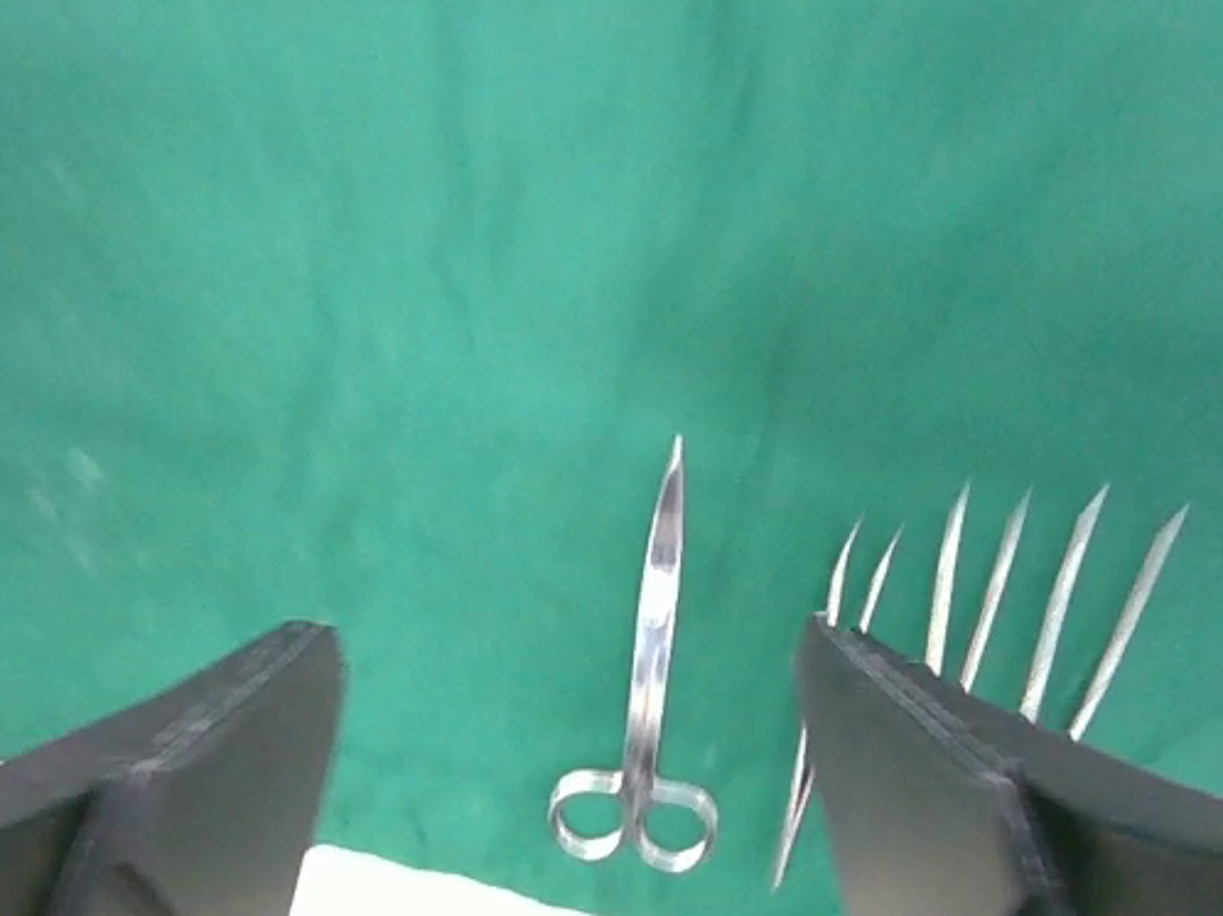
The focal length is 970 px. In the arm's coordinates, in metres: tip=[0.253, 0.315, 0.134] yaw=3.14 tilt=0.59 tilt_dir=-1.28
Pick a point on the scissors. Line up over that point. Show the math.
Scissors: pixel (637, 784)
Going straight down, the gripper lands at: (644, 442)
Offset right in the image ≈ 0.001 m
Offset up in the image ≈ -0.107 m
Image right, in the arm's axes = (cos(yaw), sin(yaw)) = (cos(3.14), sin(3.14)) = (-1.000, 0.002)
Image up, in the arm's axes = (-sin(yaw), cos(yaw)) = (-0.002, -1.000)
Move = offset right × image right + offset up × image up = 0.001 × (-1.000, 0.002) + (-0.107) × (-0.002, -1.000) = (-0.001, 0.107) m
Goal = tip + move = (0.253, 0.315) + (-0.001, 0.107) = (0.252, 0.422) m
Length of the move = √((-0.001)² + 0.107²) = 0.107 m
Already lined up (within 0.02 m)? 0.107 ≥ 0.02, so no
